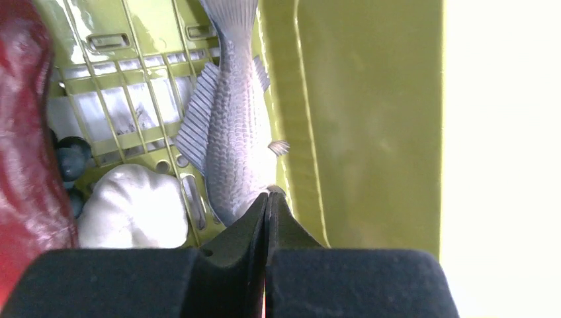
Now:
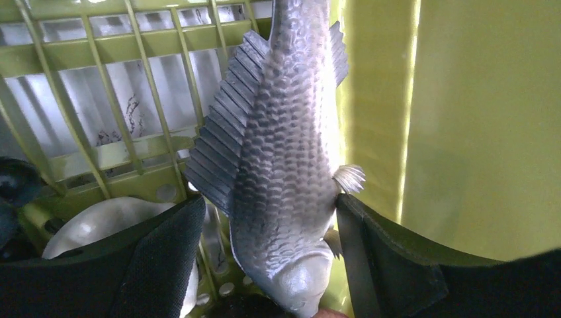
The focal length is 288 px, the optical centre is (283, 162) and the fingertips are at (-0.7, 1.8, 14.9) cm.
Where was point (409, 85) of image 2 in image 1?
[304, 87]
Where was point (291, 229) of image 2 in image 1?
[243, 178]
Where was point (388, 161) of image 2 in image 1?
[304, 137]
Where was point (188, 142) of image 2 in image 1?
[176, 131]
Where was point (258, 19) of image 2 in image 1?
[213, 57]
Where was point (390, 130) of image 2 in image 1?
[301, 116]
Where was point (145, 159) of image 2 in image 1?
[149, 143]
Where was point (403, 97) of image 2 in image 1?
[303, 95]
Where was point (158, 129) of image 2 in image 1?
[157, 124]
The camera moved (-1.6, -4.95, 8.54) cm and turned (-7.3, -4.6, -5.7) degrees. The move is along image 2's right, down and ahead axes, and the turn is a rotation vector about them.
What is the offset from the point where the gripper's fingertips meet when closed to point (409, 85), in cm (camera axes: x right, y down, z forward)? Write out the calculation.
Match in image 1: (304, 87)
Lens distortion: small
Without the rotation = (304, 87) rotated by (7.3, 4.6, 5.7) degrees = (338, 49)
Shift in x = 338 - 409 = -71 px
Pixels from centre = 338 - 283 = 55 px
Depth = (focal length * move right - pixels from centre * move ahead) / shift = (288 * (-1.6) - 55 * 8.54) / (-71) = (-460.8 - 469.7) / (-71) = -930.5 / (-71) = 13.1 cm
Right of the camera = (x - centre x) * depth / focal length = (409 - 283) * 13.1 / 288 = 5.7 cm
Down from the camera = (y - centre y) * depth / focal length = (85 - 162) * 13.1 / 288 = -3.5 cm
From the fingertips = (right, down, depth) - fingertips = (5.7, -3.5, 13.1) - (-0.7, 1.8, 14.9) = (6.4, -5.3, -1.8) cm
Between the fingers? no
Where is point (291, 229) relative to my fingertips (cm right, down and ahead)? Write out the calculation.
Match in image 1: (243, 178)
Lens distortion: small
Without the rotation = (243, 178) rotated by (7.3, 4.6, 5.7) degrees = (267, 138)
Shift in y = 138 - 229 = -91 px
Pixels from centre = 138 - 162 = -24 px
Depth = (focal length * move down - pixels from centre * move ahead) / shift = (288 * (-4.95) - (-24) * 8.54) / (-91) = (-1425.6 - (-204.96)) / (-91) = -1220.64 / (-91) = 13.4 cm
Right of the camera = (x - centre x) * depth / focal length = (291 - 283) * 13.4 / 288 = 0.4 cm
Down from the camera = (y - centre y) * depth / focal length = (229 - 162) * 13.4 / 288 = 3.1 cm
From the fingertips = (right, down, depth) - fingertips = (0.4, 3.1, 13.4) - (-0.7, 1.8, 14.9) = (1.1, 1.3, -1.5) cm
Between the fingers? yes
